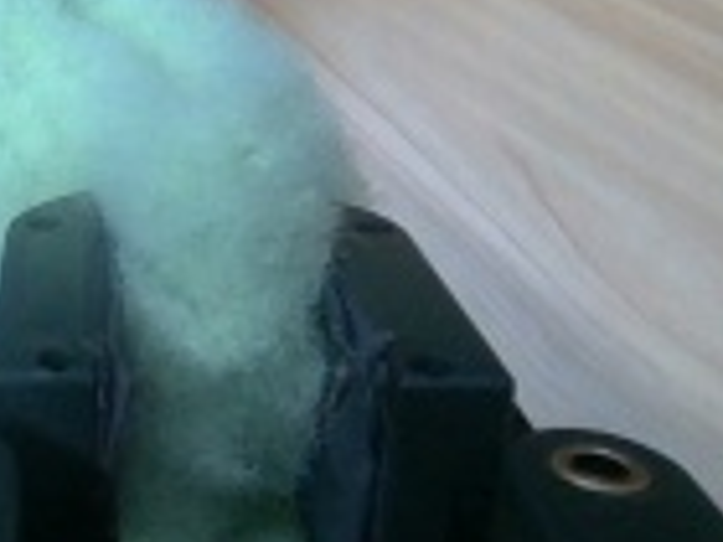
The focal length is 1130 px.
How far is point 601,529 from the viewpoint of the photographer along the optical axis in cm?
7.1

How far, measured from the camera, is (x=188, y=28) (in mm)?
91

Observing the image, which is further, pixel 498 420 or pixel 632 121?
pixel 632 121

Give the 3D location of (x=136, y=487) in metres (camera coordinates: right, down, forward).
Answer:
(-0.017, 0.017, 0.085)

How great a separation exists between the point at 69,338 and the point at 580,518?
0.109 ft

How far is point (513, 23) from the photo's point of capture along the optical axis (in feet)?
0.96

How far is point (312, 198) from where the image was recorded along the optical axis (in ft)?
0.30

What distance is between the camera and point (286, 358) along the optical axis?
0.09 metres

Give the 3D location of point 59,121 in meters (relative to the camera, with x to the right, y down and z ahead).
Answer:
(-0.024, -0.012, 0.086)

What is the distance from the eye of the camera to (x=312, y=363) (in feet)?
0.29

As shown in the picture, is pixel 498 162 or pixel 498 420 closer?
pixel 498 420

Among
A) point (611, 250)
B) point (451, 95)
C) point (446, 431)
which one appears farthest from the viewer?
point (451, 95)

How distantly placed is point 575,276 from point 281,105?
174 millimetres

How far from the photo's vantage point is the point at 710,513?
0.07m

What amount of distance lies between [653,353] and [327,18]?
0.382 ft

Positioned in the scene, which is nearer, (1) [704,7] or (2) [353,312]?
(2) [353,312]

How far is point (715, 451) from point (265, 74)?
0.17 meters

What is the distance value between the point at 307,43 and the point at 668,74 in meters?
0.09

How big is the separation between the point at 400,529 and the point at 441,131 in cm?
20.6

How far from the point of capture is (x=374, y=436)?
81 mm

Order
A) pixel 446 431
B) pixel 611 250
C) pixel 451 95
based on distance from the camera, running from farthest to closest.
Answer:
pixel 451 95, pixel 611 250, pixel 446 431

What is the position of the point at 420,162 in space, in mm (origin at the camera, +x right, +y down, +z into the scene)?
(13, -26, 274)

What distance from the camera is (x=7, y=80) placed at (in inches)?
3.41
